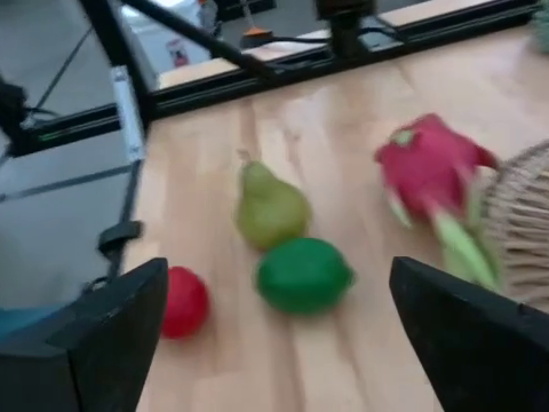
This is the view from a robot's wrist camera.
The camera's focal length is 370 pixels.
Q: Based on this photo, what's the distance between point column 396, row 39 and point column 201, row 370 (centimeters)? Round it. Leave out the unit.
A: 57
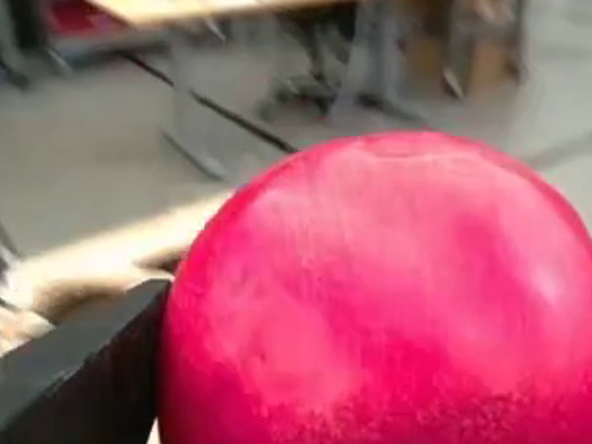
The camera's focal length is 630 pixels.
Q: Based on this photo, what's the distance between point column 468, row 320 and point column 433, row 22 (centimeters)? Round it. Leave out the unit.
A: 362
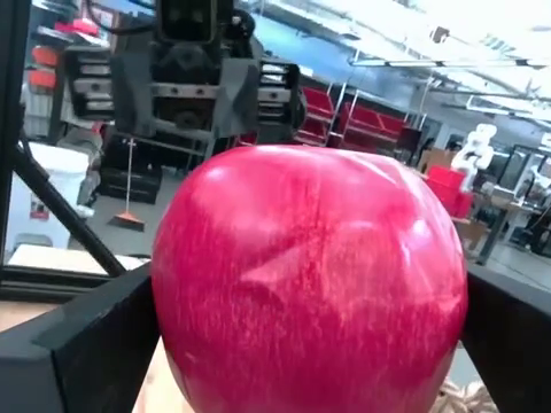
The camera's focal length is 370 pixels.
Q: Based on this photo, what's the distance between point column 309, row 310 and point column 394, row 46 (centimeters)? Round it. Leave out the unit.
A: 555
